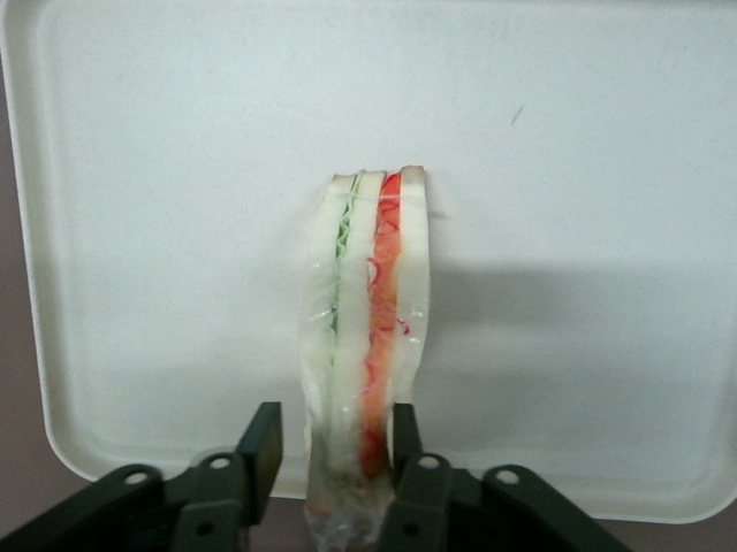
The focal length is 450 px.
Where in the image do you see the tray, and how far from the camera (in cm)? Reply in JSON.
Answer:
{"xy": [173, 173], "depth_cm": 22.4}

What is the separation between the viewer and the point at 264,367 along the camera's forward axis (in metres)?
0.242

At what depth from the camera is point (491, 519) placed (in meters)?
0.102

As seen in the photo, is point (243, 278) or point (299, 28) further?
point (243, 278)

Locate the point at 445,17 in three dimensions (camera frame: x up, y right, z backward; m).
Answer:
(0.122, 0.034, -0.204)

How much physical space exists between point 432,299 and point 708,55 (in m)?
0.168

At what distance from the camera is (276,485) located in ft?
0.837

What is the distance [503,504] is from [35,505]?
0.988 feet

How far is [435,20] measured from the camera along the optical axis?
0.204 meters

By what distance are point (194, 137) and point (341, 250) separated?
10.5 centimetres

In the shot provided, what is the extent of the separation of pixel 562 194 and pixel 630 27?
0.259 feet

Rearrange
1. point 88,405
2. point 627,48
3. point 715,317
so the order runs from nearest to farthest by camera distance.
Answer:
point 627,48 < point 715,317 < point 88,405

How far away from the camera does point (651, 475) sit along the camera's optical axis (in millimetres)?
246

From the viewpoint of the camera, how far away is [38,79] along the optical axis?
21.7 cm

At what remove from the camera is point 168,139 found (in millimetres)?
220

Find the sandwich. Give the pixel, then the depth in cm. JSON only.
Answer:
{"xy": [362, 345], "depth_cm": 16.7}

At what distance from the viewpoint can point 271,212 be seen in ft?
0.740

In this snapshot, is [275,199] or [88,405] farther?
[88,405]

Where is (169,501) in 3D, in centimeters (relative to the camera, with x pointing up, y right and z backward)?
(-5.3, -4.9, -10.8)
